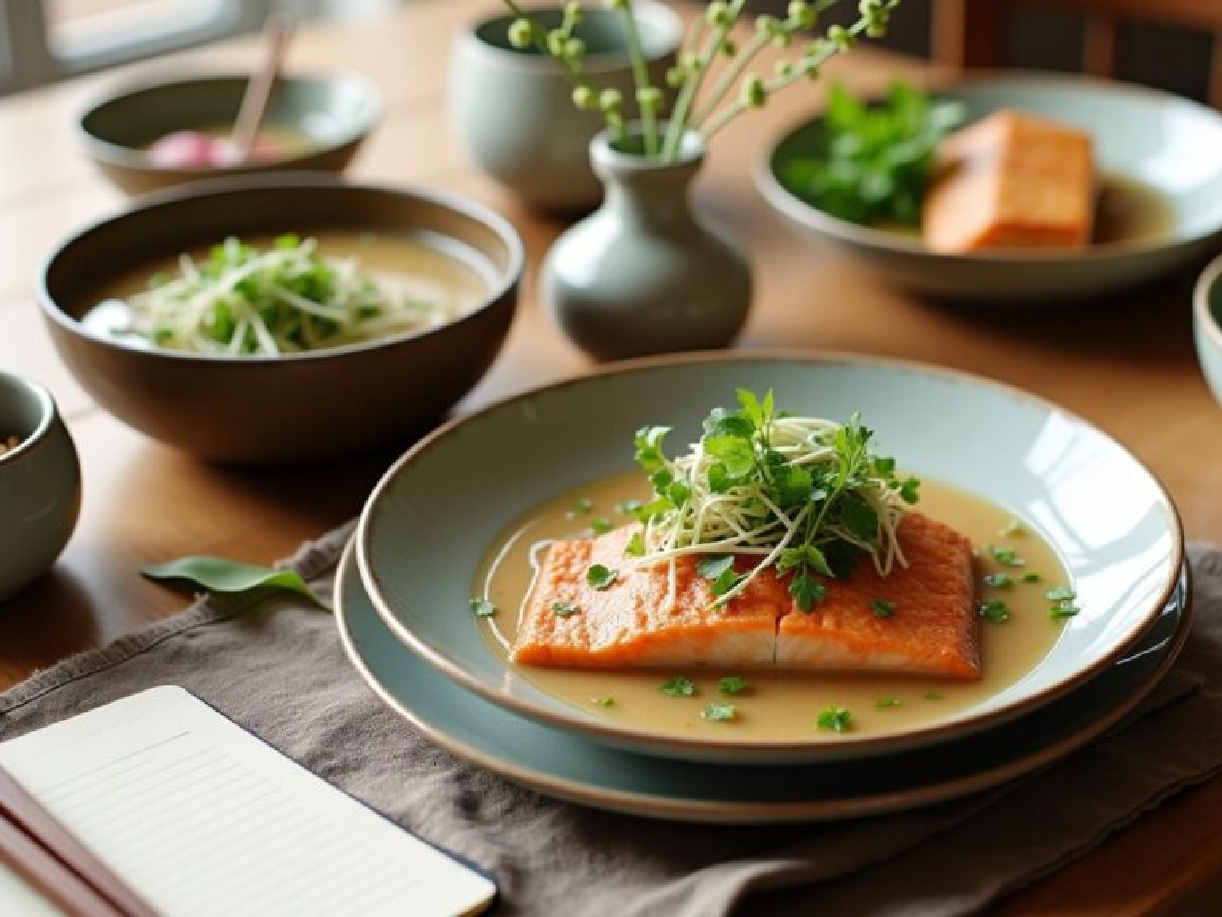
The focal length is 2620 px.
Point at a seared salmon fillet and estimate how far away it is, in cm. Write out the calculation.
Location: (758, 612)
Edge pixels: (522, 615), (972, 612)
Span in pixels = √((972 − 522)² + (615 − 612)²) = 450 px
True span ≈ 14.4 cm
Distance from the camera = focal length × true span ÷ span in pixels = 2620 × 14.4 ÷ 450 = 83.8 cm
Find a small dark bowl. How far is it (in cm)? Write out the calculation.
Location: (287, 381)
Edge pixels: (51, 328), (511, 319)
Span in pixels = √((511 − 51)² + (328 − 319)²) = 460 px
True span ≈ 17.2 cm
Distance from the camera = focal length × true span ÷ span in pixels = 2620 × 17.2 ÷ 460 = 98.0 cm
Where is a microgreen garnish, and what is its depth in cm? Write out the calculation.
Location: (770, 499)
Edge pixels: (653, 492), (914, 502)
Span in pixels = √((914 − 653)² + (502 − 492)²) = 261 px
True span ≈ 8.6 cm
Distance from the camera = focal length × true span ÷ span in pixels = 2620 × 8.6 ÷ 261 = 86.3 cm
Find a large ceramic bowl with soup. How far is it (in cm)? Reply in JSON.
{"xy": [1132, 206], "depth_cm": 121.5}
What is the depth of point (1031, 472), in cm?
94.4
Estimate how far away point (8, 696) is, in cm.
85.3
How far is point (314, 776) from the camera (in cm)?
81.6
